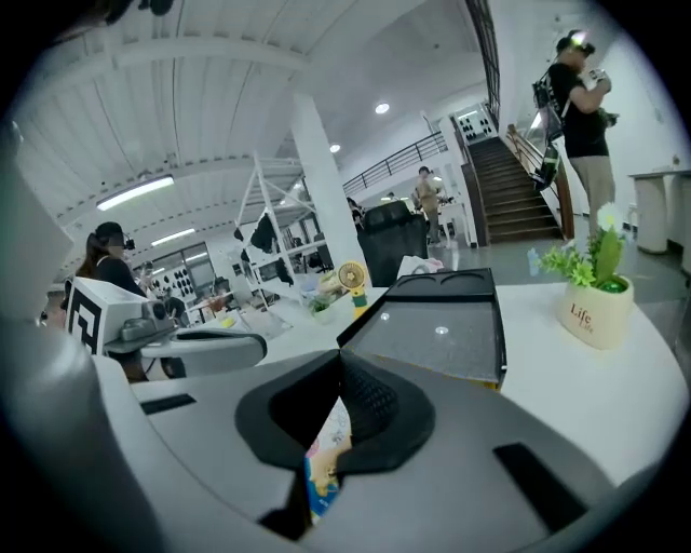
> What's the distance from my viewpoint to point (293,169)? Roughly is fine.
About 61 in
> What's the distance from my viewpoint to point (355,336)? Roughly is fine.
About 10 in
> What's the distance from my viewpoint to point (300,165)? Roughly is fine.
About 61 in
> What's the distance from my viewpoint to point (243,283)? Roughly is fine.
About 210 in
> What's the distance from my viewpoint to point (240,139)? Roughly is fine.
About 71 in
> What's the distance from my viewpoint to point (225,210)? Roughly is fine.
About 154 in
